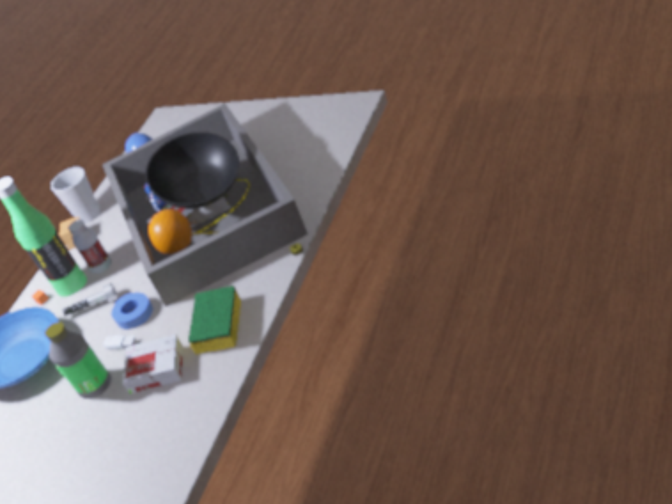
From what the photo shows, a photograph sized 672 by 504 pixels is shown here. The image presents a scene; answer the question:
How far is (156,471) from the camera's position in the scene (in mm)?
1132

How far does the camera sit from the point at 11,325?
1423 mm

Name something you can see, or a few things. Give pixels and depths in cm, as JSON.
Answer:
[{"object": "bottle", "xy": [43, 242], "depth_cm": 140.0}]

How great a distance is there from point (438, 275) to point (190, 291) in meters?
1.244

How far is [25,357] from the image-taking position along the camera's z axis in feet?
4.526

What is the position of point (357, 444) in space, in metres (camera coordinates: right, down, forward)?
(0.054, 0.480, 2.146)

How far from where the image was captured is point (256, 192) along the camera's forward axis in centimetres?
153.8

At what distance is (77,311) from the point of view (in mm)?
1421

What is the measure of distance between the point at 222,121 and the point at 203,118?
4.0 centimetres

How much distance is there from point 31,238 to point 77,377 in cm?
28.2

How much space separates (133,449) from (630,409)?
4.188 feet

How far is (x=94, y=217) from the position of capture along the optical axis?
162.8 cm

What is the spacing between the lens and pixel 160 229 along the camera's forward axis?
53.96 inches

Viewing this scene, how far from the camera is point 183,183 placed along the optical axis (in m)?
1.511

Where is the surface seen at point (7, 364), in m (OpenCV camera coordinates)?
(-0.540, 0.184, 1.379)
